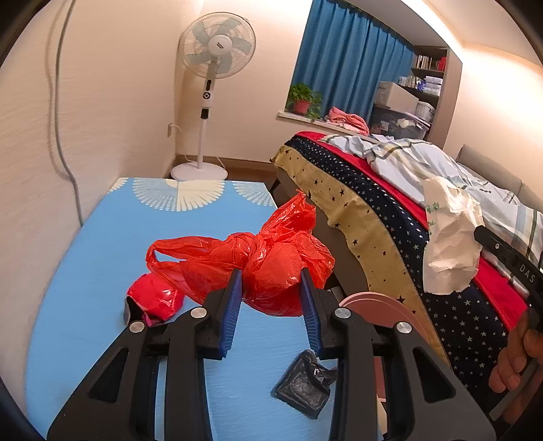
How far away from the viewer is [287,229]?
0.506ft

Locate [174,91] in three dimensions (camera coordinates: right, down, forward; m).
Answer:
(-0.579, -0.775, 0.971)

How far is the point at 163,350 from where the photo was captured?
61 mm

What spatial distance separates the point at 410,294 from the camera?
1.226 feet

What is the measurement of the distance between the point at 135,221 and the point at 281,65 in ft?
4.767

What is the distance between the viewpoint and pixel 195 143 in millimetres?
1414

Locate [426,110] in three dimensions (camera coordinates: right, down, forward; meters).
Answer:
(1.895, -1.365, 1.772)

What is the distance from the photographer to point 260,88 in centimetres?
129.1

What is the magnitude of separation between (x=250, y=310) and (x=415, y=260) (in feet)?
1.147

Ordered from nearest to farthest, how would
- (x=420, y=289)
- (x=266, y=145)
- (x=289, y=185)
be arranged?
(x=420, y=289) < (x=289, y=185) < (x=266, y=145)

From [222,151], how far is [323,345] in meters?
1.608

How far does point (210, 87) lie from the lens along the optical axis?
1.035 metres

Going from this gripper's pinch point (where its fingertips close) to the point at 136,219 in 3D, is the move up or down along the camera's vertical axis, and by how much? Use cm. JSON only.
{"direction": "up", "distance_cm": 3.9}

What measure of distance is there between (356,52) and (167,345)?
276.0cm

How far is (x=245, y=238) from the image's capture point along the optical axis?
0.142 metres

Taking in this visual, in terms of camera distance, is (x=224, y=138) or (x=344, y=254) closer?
(x=344, y=254)

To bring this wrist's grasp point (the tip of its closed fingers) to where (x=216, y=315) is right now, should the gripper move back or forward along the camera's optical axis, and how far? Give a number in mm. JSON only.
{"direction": "back", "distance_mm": 53}

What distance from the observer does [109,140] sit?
38.7 centimetres

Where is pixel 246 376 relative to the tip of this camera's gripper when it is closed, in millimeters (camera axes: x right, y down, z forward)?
(-29, 147, 66)

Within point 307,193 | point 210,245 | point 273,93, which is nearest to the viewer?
point 210,245

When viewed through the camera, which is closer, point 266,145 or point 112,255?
point 112,255

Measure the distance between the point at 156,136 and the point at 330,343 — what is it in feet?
3.487

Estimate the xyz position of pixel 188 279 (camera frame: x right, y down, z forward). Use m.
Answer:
(-0.058, 0.041, 0.135)

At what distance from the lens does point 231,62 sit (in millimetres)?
930

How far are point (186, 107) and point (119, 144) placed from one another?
3.246ft

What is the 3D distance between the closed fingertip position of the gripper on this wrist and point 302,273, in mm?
26
